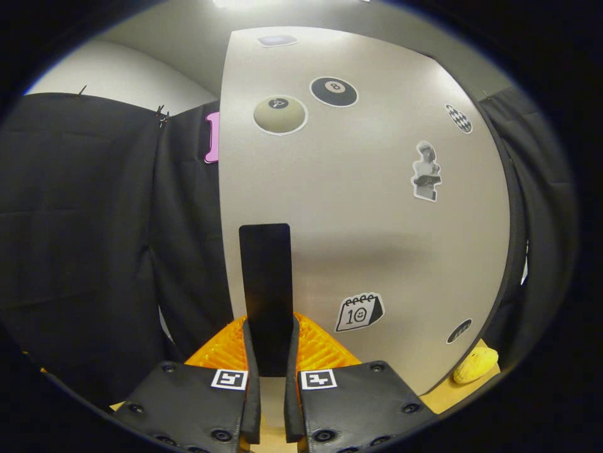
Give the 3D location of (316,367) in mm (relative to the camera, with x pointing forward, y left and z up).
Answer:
(78, -11, -80)

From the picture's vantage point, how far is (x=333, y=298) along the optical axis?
0.552 ft

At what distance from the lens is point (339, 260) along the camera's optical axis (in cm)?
16.7

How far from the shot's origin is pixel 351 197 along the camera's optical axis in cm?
16.8

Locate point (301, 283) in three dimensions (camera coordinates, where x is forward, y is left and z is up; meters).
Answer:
(0.165, -0.001, -0.055)

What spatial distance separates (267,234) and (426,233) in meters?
0.162

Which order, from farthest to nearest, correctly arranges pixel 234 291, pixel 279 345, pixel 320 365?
pixel 234 291 → pixel 279 345 → pixel 320 365

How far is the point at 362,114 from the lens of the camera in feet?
0.553

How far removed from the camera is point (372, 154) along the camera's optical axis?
0.564ft

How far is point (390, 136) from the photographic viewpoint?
0.175 metres

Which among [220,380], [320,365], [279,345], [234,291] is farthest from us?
[234,291]

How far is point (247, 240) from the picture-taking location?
126mm

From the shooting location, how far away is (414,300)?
0.181m

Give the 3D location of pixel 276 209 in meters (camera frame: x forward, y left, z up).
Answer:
(0.161, 0.020, 0.016)

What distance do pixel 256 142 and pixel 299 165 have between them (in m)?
0.045

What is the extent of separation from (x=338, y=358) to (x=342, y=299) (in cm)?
8.7

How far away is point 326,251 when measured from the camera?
6.53 inches

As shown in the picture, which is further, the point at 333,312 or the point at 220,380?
the point at 333,312

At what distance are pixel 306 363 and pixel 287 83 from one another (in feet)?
0.863

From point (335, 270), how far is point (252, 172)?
0.118 metres

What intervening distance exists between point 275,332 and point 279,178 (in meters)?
0.136

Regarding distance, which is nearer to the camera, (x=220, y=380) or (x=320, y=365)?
(x=220, y=380)

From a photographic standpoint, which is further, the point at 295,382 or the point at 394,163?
the point at 394,163
